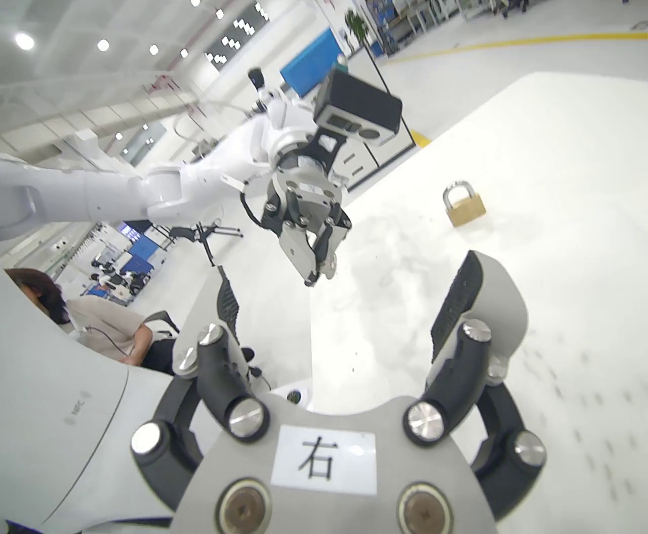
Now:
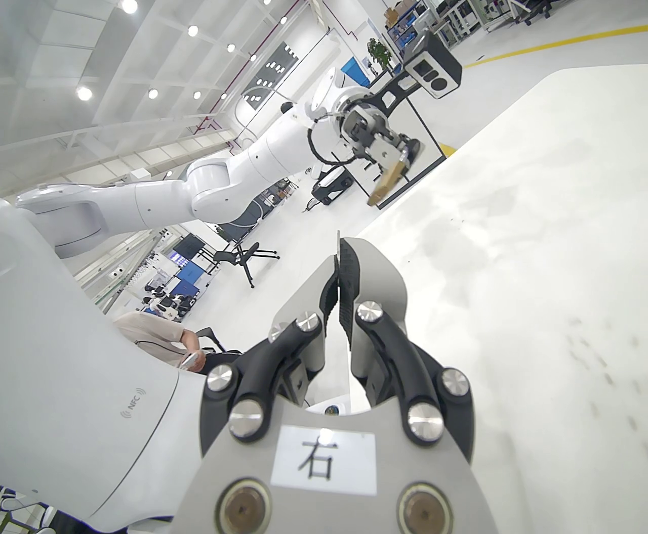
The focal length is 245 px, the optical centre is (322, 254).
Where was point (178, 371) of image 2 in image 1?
[127, 368]
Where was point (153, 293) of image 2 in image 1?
[101, 269]
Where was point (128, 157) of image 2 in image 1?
[72, 115]
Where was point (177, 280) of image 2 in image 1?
[128, 255]
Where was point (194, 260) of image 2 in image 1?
[148, 234]
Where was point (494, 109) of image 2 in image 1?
[463, 101]
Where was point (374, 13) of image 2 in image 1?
out of view
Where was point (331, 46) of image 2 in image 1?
[307, 12]
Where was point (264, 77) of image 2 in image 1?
[231, 36]
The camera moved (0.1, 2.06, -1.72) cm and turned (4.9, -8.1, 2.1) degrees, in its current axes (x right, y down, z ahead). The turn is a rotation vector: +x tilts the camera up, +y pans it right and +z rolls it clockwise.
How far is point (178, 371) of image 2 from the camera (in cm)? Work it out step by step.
Match in image 1: (127, 368)
Lens distortion: too large to triangulate
Depth ≈ 38.5 cm
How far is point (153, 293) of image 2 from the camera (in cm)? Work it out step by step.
Match in image 1: (101, 269)
Lens distortion: too large to triangulate
Depth ≈ 420.1 cm
